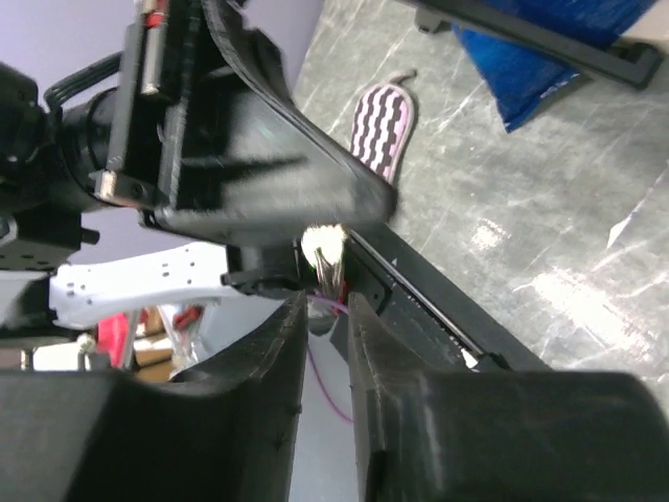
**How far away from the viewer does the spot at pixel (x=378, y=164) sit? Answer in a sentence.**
The spot at pixel (x=378, y=164) sits about 46.5 cm away.

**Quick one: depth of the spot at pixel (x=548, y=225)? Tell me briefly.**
Around 33.4 cm.

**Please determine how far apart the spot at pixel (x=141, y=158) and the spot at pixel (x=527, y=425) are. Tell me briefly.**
Roughly 16.4 cm in a straight line.

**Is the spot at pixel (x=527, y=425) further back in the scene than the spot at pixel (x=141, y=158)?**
No

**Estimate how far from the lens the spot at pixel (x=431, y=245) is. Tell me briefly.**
Maybe 42.4 cm.

